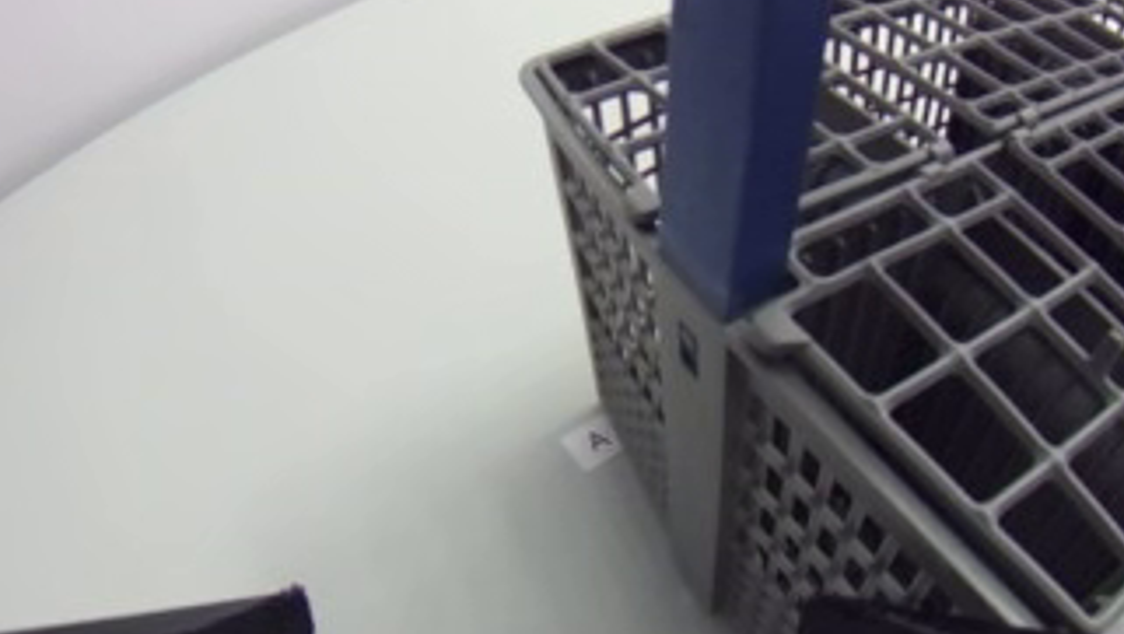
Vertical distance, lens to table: 20 centimetres.
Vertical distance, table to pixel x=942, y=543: 11 centimetres.
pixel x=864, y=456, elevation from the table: 11 centimetres.
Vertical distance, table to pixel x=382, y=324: 0 centimetres.
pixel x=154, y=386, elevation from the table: 0 centimetres.
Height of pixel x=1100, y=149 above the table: 12 centimetres.
